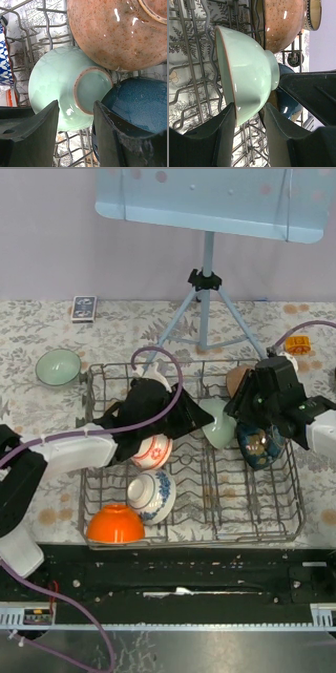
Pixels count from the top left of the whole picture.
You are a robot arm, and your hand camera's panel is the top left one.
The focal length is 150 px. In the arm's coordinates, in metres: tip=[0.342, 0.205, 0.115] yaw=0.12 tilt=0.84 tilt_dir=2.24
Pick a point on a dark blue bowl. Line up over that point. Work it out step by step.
Dark blue bowl: at (153, 102)
Where the gripper would land: (81, 100)
Error right in the image: about 0.067 m
Error up in the image: about 0.007 m
Image right, in the arm's axes = (cos(yaw), sin(yaw)) = (cos(0.12), sin(0.12)) = (0.993, 0.120)
Image up, in the arm's axes = (-sin(yaw), cos(yaw)) = (-0.120, 0.993)
Move = error right * image right + error up * image up = 0.067 * (0.993, 0.120) + 0.007 * (-0.120, 0.993) = (0.066, 0.015) m
Goal = tip + move = (0.342, 0.205) + (0.066, 0.015) = (0.408, 0.220) m
Distance to move = sqrt(0.066^2 + 0.015^2) = 0.068 m
Already lined up (within 0.02 m)? 0.068 >= 0.02, so no
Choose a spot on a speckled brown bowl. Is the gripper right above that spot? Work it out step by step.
Speckled brown bowl: at (122, 31)
Where the gripper would land: (81, 100)
Error right in the image: about 0.043 m
Error up in the image: about 0.065 m
Image right, in the arm's axes = (cos(yaw), sin(yaw)) = (cos(0.12), sin(0.12)) = (0.993, 0.120)
Image up, in the arm's axes = (-sin(yaw), cos(yaw)) = (-0.120, 0.993)
Move = error right * image right + error up * image up = 0.043 * (0.993, 0.120) + 0.065 * (-0.120, 0.993) = (0.035, 0.070) m
Goal = tip + move = (0.342, 0.205) + (0.035, 0.070) = (0.377, 0.275) m
Distance to move = sqrt(0.035^2 + 0.070^2) = 0.078 m
Lined up (within 0.02 m)? 0.078 >= 0.02, so no
